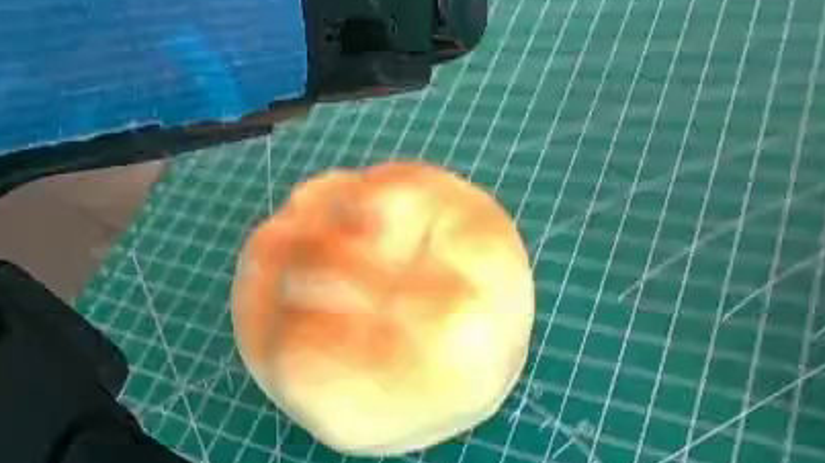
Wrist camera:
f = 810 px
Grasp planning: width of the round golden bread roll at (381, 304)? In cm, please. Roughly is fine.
7 cm
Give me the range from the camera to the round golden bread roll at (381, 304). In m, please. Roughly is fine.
0.18 m
